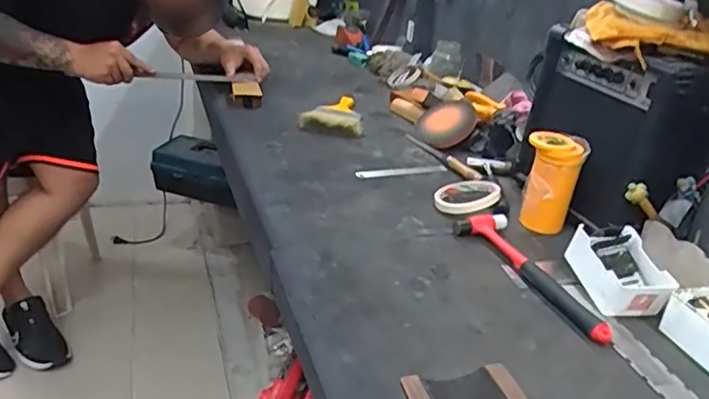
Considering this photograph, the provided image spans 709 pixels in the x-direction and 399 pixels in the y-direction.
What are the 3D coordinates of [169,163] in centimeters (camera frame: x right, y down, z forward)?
(-61.5, -11.9, 192.5)

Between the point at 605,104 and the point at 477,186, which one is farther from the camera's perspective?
the point at 477,186

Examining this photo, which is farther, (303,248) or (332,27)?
(332,27)

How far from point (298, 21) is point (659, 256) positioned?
1.23 meters

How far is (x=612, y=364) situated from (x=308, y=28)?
1.38 meters

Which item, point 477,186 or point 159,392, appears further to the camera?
point 159,392

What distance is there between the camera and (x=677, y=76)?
26.38 inches

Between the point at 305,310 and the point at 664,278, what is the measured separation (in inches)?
16.24

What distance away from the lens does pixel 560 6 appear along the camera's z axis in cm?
100.1

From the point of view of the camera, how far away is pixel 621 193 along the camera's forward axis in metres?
0.74

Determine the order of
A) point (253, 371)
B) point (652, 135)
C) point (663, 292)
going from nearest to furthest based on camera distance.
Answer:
point (663, 292) < point (652, 135) < point (253, 371)

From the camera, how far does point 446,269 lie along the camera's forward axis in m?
0.71

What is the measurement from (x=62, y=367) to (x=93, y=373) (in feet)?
0.27

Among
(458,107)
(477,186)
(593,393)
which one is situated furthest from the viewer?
(458,107)

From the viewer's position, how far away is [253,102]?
1.14 metres

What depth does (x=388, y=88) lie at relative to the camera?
1359 mm

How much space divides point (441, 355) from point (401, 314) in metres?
0.07

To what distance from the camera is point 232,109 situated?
3.602ft

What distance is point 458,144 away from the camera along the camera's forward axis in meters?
1.04

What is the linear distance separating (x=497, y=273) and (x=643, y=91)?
292 millimetres

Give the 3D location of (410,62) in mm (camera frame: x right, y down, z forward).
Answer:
(133, -327, 1380)

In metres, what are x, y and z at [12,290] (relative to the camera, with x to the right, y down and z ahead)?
(-0.930, 0.248, 1.578)

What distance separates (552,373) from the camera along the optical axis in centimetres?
56.6
